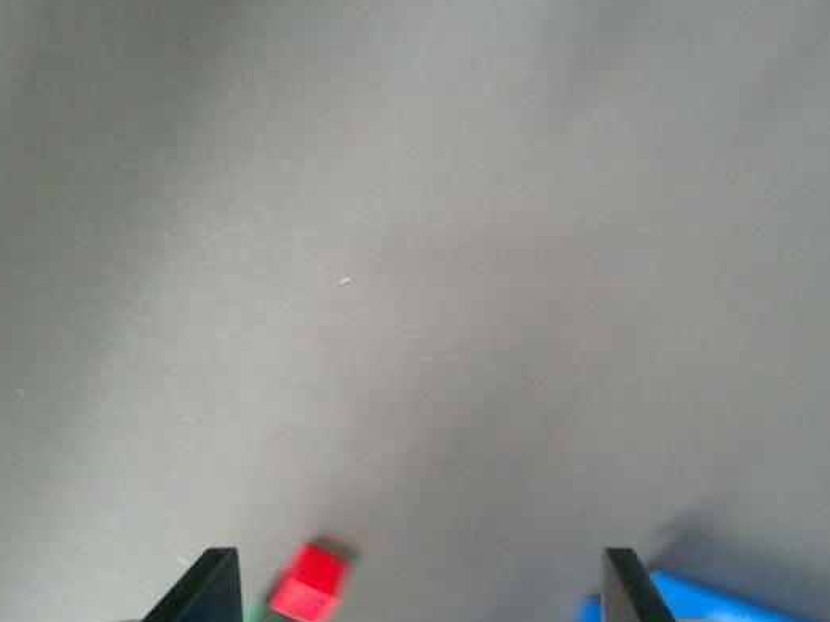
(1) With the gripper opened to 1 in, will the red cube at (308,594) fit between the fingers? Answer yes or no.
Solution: No.
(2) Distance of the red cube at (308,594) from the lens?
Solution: About 43.5 cm.
